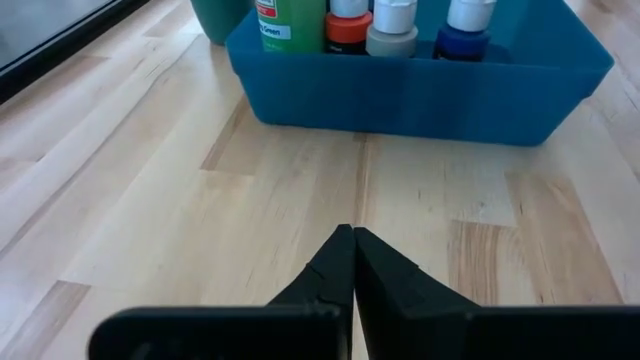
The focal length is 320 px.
depth reading for the spot at pixel (173, 182) (millimeters) = 235
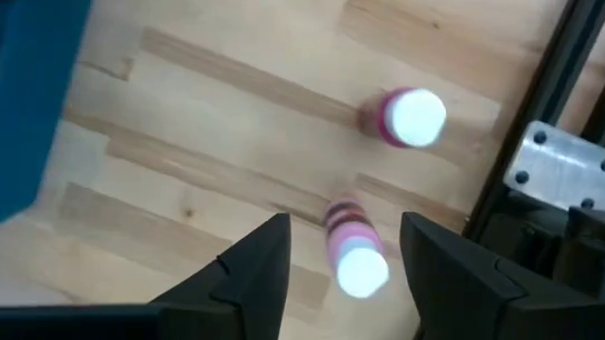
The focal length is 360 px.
depth reading for the spot at pixel (187, 15) (millimeters) = 264
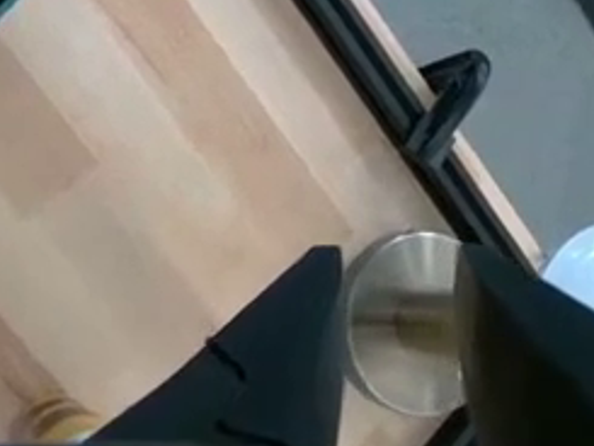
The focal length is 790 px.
depth reading for the spot at pixel (532, 197) (millimeters) = 1568
